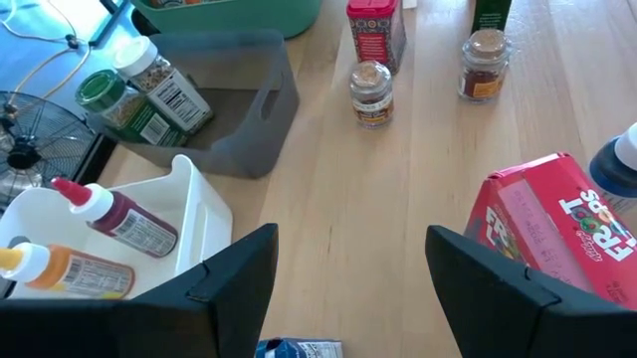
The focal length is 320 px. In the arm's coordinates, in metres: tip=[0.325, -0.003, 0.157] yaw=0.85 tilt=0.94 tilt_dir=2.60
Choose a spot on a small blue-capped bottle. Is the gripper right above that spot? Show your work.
Small blue-capped bottle: pixel (613, 163)
Where the gripper would land: (385, 320)
Offset right in the image: about 0.143 m
Offset up in the image: about 0.066 m
Image right, in the arm's axes = (cos(yaw), sin(yaw)) = (cos(0.85), sin(0.85)) = (0.660, 0.751)
Image up, in the arm's axes = (-sin(yaw), cos(yaw)) = (-0.751, 0.660)
Move = offset right * image right + offset up * image up = 0.143 * (0.660, 0.751) + 0.066 * (-0.751, 0.660) = (0.045, 0.151) m
Target = tip + move = (0.325, -0.003) + (0.045, 0.151) = (0.370, 0.148) m
Distance to move = sqrt(0.045^2 + 0.151^2) = 0.158 m
Lined up (within 0.02 m)? 0.158 >= 0.02, so no
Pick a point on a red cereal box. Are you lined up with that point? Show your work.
Red cereal box: pixel (542, 219)
Where the gripper would land: (385, 320)
Offset right in the image: about 0.075 m
Offset up in the image: about 0.016 m
Image right, in the arm's axes = (cos(yaw), sin(yaw)) = (cos(0.85), sin(0.85)) = (0.660, 0.751)
Image up, in the arm's axes = (-sin(yaw), cos(yaw)) = (-0.751, 0.660)
Move = offset right * image right + offset up * image up = 0.075 * (0.660, 0.751) + 0.016 * (-0.751, 0.660) = (0.037, 0.067) m
Target = tip + move = (0.325, -0.003) + (0.037, 0.067) = (0.362, 0.064) m
Distance to move = sqrt(0.037^2 + 0.067^2) = 0.077 m
Lined up (within 0.02 m)? 0.077 >= 0.02, so no
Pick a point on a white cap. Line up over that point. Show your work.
White cap: pixel (135, 55)
Where the gripper would land: (385, 320)
Offset right in the image: about -0.208 m
Offset up in the image: about 0.228 m
Image right, in the arm's axes = (cos(yaw), sin(yaw)) = (cos(0.85), sin(0.85)) = (0.660, 0.751)
Image up, in the arm's axes = (-sin(yaw), cos(yaw)) = (-0.751, 0.660)
Move = offset right * image right + offset up * image up = -0.208 * (0.660, 0.751) + 0.228 * (-0.751, 0.660) = (-0.309, -0.006) m
Target = tip + move = (0.325, -0.003) + (-0.309, -0.006) = (0.016, -0.009) m
Distance to move = sqrt((-0.309)^2 + (-0.006)^2) = 0.309 m
Lined up already (within 0.02 m)? 0.309 >= 0.02, so no
